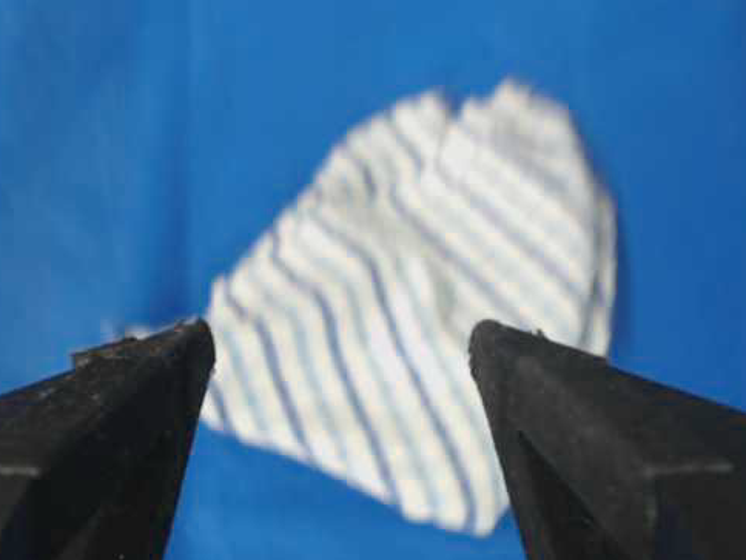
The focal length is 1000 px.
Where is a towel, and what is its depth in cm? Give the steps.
Position in the image: (426, 298)
Edges: (315, 466), (550, 99)
Apparent size = √((550 − 315)² + (466 − 99)²) = 436 px
Real size ≈ 20.2 cm
Distance from the camera = focal length × real size / apparent size = 1000 × 20.2 / 436 = 46.3 cm
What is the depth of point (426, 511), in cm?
41.2
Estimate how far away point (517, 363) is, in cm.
12.7
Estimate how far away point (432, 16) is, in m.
0.48
